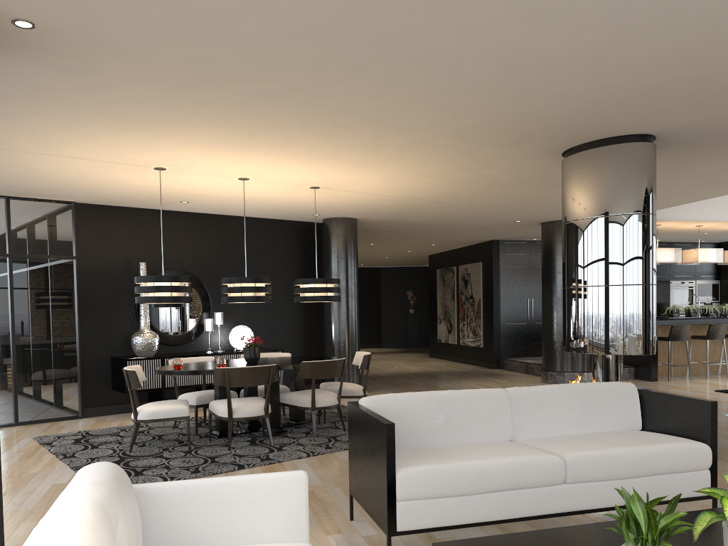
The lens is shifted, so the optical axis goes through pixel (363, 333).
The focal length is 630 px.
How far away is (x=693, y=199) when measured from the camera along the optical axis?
28.1 ft

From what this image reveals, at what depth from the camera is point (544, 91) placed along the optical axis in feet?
13.6

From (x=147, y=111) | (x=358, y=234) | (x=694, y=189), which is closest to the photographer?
(x=147, y=111)

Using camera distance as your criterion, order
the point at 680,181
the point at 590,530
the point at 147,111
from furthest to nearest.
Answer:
the point at 680,181 → the point at 147,111 → the point at 590,530

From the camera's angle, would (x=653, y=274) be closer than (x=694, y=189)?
Yes

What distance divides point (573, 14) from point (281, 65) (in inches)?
63.1

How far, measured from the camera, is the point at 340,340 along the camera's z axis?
31.8ft

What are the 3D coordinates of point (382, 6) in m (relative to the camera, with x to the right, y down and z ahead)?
(0.09, -1.53, 2.94)

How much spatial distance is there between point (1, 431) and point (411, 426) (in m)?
5.60

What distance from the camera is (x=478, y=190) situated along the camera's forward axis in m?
7.64

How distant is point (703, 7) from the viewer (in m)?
3.00

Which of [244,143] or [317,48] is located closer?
[317,48]

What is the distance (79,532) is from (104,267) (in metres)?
7.38

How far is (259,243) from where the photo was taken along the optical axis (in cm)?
950

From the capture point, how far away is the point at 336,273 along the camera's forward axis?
9.64 metres

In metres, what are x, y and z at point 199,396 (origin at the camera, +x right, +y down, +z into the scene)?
(-1.75, 0.67, 6.68)

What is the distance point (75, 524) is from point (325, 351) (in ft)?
27.8

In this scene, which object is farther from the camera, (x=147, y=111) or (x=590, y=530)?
(x=147, y=111)

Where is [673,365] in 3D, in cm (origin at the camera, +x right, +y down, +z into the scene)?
(535, 55, 1084)

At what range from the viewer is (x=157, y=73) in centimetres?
371

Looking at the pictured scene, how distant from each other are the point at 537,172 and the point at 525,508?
433cm

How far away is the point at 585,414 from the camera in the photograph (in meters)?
4.11

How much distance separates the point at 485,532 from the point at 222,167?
4.27 meters
